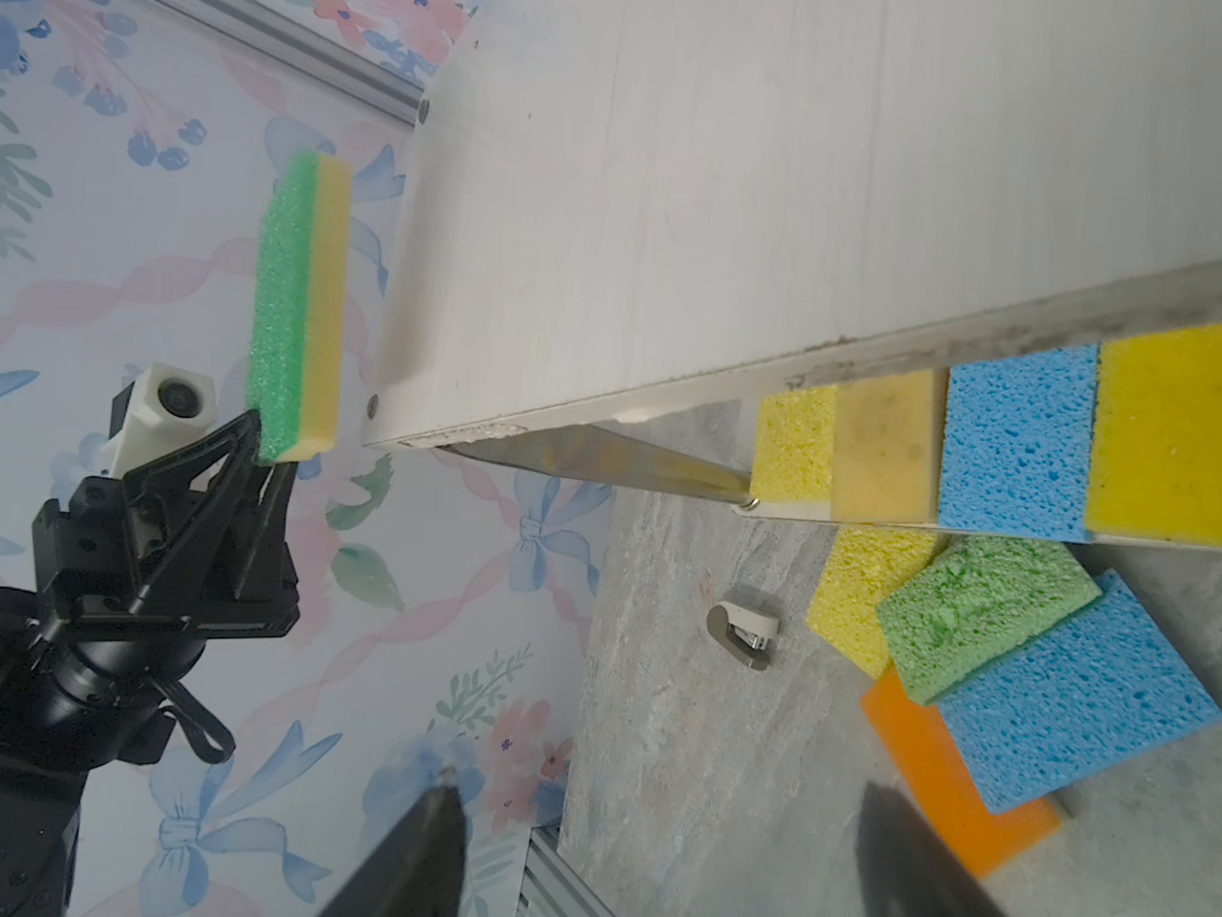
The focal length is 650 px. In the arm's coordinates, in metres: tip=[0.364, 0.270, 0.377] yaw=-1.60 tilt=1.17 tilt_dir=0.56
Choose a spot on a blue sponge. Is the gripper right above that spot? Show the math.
Blue sponge: at (1093, 696)
Where the gripper would land: (650, 825)
Gap right in the image ~ -0.059 m (measured in the arm's xy plane; from this camera angle, the point appears right of the landing spot)
Gap up in the image ~ 0.031 m
Image right, in the arm's axes = (cos(yaw), sin(yaw)) = (cos(-1.60), sin(-1.60)) = (-0.029, -1.000)
Image up, in the arm's axes = (-sin(yaw), cos(yaw)) = (1.000, -0.029)
Move = gap right * image right + gap up * image up = -0.059 * (-0.029, -1.000) + 0.031 * (1.000, -0.029) = (0.033, 0.058) m
Target = tip + move = (0.364, 0.270) + (0.033, 0.058) = (0.397, 0.328) m
Length of the move = sqrt(0.033**2 + 0.058**2) = 0.067 m
Lined up (within 0.02 m)? 0.067 >= 0.02, so no
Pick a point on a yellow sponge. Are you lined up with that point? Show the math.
Yellow sponge: at (1197, 391)
Where the gripper would land: (650, 825)
Gap right in the image ~ 0.033 m
Gap up in the image ~ 0.139 m
Image right, in the arm's axes = (cos(yaw), sin(yaw)) = (cos(-1.60), sin(-1.60)) = (-0.029, -1.000)
Image up, in the arm's axes = (-sin(yaw), cos(yaw)) = (1.000, -0.029)
Move = gap right * image right + gap up * image up = 0.033 * (-0.029, -1.000) + 0.139 * (1.000, -0.029) = (0.138, -0.037) m
Target = tip + move = (0.364, 0.270) + (0.138, -0.037) = (0.502, 0.233) m
Length of the move = sqrt(0.138**2 + (-0.037)**2) = 0.143 m
Lined up (within 0.02 m)? 0.143 >= 0.02, so no
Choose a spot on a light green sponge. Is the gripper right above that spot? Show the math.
Light green sponge: at (996, 590)
Where the gripper would land: (650, 825)
Gap right in the image ~ -0.092 m (measured in the arm's xy plane; from this camera angle, the point appears right of the landing spot)
Gap up in the image ~ 0.087 m
Image right, in the arm's axes = (cos(yaw), sin(yaw)) = (cos(-1.60), sin(-1.60)) = (-0.029, -1.000)
Image up, in the arm's axes = (-sin(yaw), cos(yaw)) = (1.000, -0.029)
Move = gap right * image right + gap up * image up = -0.092 * (-0.029, -1.000) + 0.087 * (1.000, -0.029) = (0.090, 0.089) m
Target = tip + move = (0.364, 0.270) + (0.090, 0.089) = (0.454, 0.359) m
Length of the move = sqrt(0.090**2 + 0.089**2) = 0.127 m
Lined up (within 0.02 m)? 0.127 >= 0.02, so no
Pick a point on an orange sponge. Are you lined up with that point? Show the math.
Orange sponge: at (983, 836)
Where the gripper would land: (650, 825)
Gap right in the image ~ -0.136 m (measured in the arm's xy plane; from this camera angle, the point appears right of the landing spot)
Gap up in the image ~ -0.035 m
Image right, in the arm's axes = (cos(yaw), sin(yaw)) = (cos(-1.60), sin(-1.60)) = (-0.029, -1.000)
Image up, in the arm's axes = (-sin(yaw), cos(yaw)) = (1.000, -0.029)
Move = gap right * image right + gap up * image up = -0.136 * (-0.029, -1.000) + (-0.035) * (1.000, -0.029) = (-0.031, 0.137) m
Target = tip + move = (0.364, 0.270) + (-0.031, 0.137) = (0.333, 0.407) m
Length of the move = sqrt((-0.031)**2 + 0.137**2) = 0.140 m
Lined up (within 0.02 m)? 0.140 >= 0.02, so no
